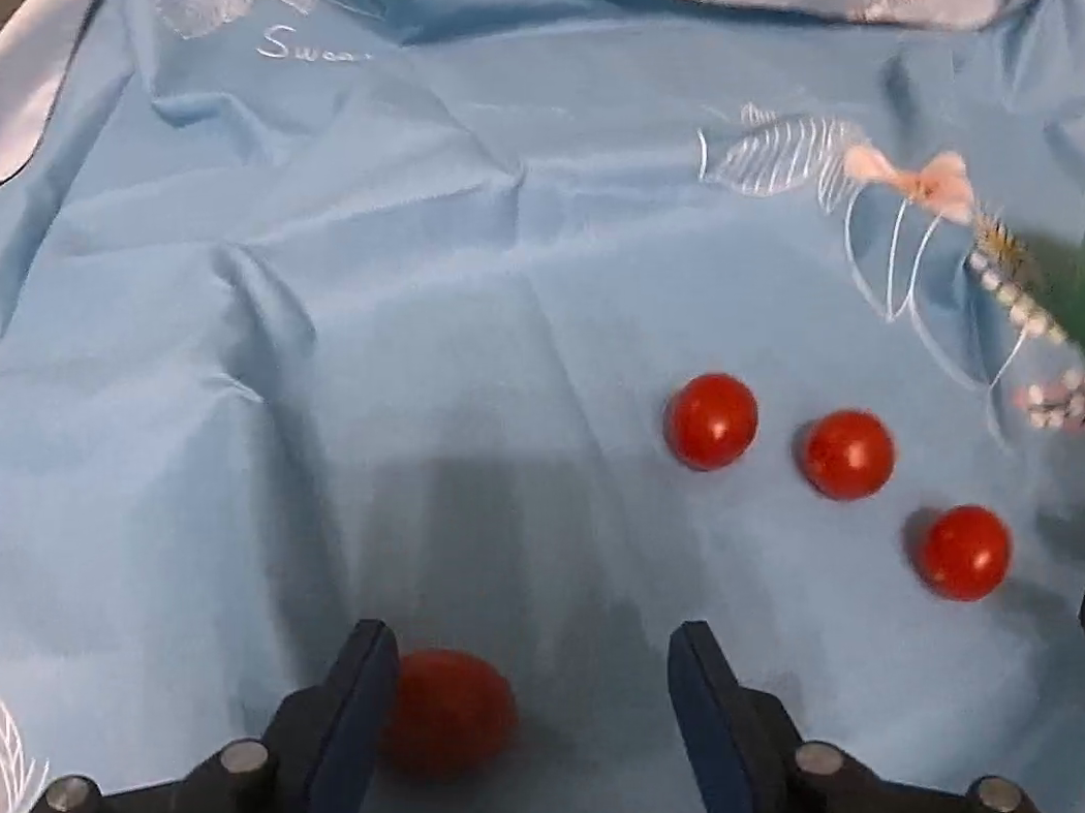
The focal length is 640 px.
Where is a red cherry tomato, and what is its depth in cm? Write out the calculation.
Pixel: (710, 413)
Edge pixels: (712, 373), (712, 469)
Size in the image = 469 - 373 = 96 px
True size ≈ 2.8 cm
Distance = focal length × true size / size in the image = 640 × 2.8 / 96 = 18.7 cm
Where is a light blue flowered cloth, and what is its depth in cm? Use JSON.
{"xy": [309, 296], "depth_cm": 20.7}
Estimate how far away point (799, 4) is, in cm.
41.3
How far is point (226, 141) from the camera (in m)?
0.27
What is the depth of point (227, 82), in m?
0.31
